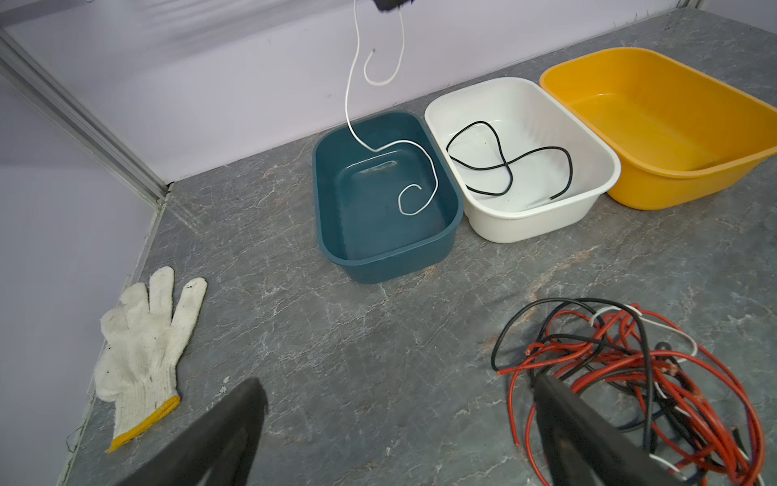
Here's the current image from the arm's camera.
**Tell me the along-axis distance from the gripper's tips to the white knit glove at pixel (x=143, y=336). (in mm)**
About 198 mm

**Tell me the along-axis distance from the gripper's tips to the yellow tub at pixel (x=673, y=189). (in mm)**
About 206 mm

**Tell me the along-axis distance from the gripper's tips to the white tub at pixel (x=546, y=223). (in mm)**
About 206 mm

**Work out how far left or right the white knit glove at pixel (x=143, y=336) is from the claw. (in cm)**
Left 31.3 cm

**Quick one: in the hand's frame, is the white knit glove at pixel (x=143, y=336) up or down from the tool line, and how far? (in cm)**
Down 16.9 cm

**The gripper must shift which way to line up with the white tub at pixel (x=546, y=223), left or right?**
Right

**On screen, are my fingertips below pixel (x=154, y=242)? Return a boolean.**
True

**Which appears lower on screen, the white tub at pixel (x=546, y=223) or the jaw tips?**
The jaw tips

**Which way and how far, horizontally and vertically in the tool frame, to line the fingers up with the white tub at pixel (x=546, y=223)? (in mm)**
Right 168 mm, down 30 mm

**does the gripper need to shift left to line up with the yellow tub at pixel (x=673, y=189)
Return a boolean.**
False

